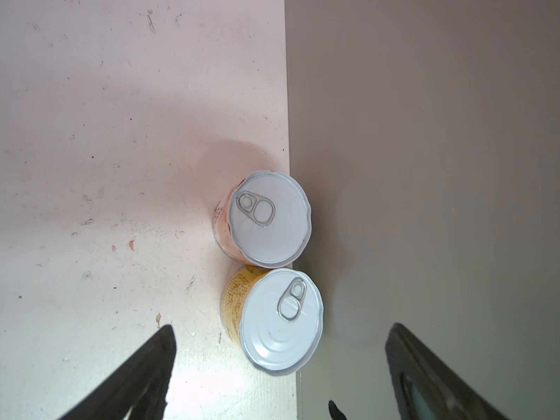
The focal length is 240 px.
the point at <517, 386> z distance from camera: 3.9 in
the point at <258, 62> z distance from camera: 10.8 in
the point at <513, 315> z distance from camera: 3.9 in
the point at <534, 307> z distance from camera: 3.7 in
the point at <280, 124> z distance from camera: 11.0 in
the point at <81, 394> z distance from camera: 6.9 in
